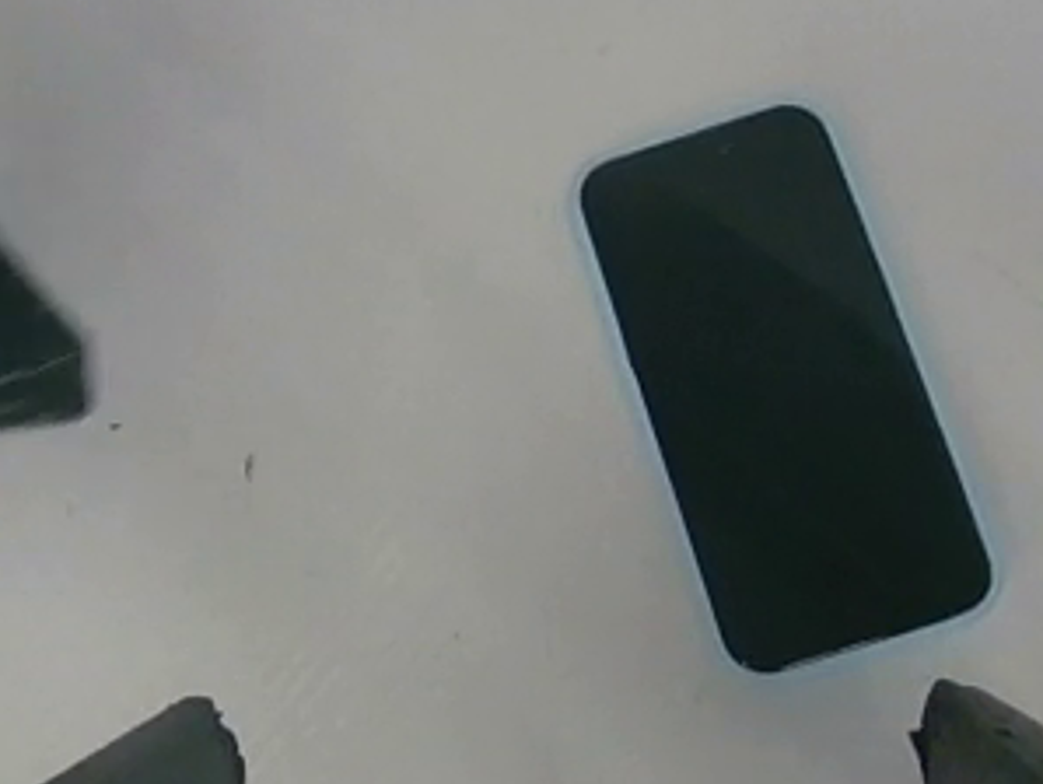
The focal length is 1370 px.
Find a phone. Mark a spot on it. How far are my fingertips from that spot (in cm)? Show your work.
Where the fingertips would meet: at (576, 718), depth ~ 14.9 cm
Phone: at (782, 390), depth ~ 35.9 cm
Ahead = object depth - fingertip depth = 35.9 - 14.9 = 21.0 cm
Right of the fingertips ~ 5.2 cm
Down from the fingertips ~ -6.1 cm
Total distance = sqrt(ahead**2 + right**2 + down**2) = sqrt(21.0**2 + 5.2**2 + (-6.1)**2) = 22.5 cm
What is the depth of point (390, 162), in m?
0.383
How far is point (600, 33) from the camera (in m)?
0.386
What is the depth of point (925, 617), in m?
0.344
